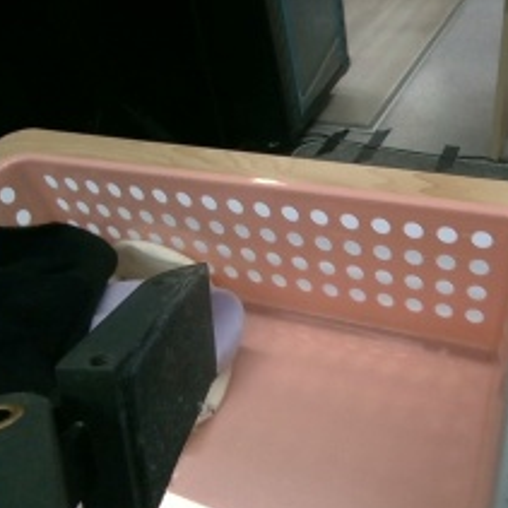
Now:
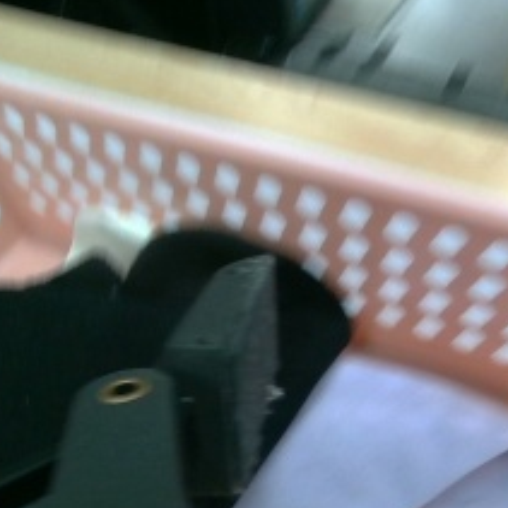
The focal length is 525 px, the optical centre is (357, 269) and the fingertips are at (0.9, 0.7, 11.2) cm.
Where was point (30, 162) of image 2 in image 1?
[81, 211]
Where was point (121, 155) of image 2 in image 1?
[141, 197]
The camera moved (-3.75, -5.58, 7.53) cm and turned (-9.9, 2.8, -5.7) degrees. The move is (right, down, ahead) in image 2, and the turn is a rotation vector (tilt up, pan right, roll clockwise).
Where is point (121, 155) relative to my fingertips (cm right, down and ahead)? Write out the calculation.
Match in image 1: (141, 197)
Lens distortion: small
Corrected for the turn = (141, 197) rotated by (9.9, -2.8, 5.7) degrees = (113, 74)
Parallax in y = 74 − 155 = -81 px
Pixels from centre = 74 − 269 = -195 px
Depth = (focal length × move down − pixels from centre × move ahead) / parallax = (525 × (-5.58) − (-195) × 7.53) / (-81) = (-2929.5 − (-1468.35)) / (-81) = -1461.15 / (-81) = 18.0 cm
Right of the camera = (x − centre x) × depth / focal length = (121 − 357) × 18.0 / 525 = -8.1 cm
Down from the camera = (y − centre y) × depth / focal length = (155 − 269) × 18.0 / 525 = -3.9 cm
Offset = (right, down, depth) − fingertips = (-8.1, -3.9, 18.0) − (0.9, 0.7, 11.2) = (-9.0, -4.6, 6.8) cm
Between the fingers? no
